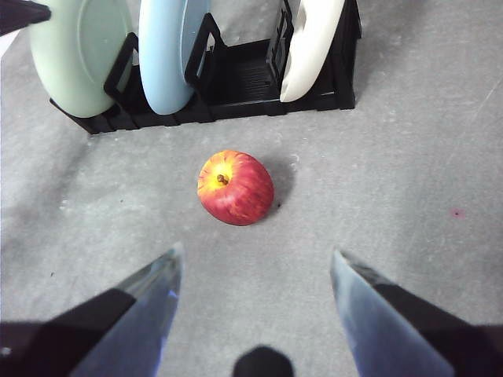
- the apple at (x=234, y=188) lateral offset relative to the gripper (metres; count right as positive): -0.02
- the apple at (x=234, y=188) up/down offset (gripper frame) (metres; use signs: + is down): 0.04
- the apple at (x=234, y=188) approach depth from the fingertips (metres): 0.18
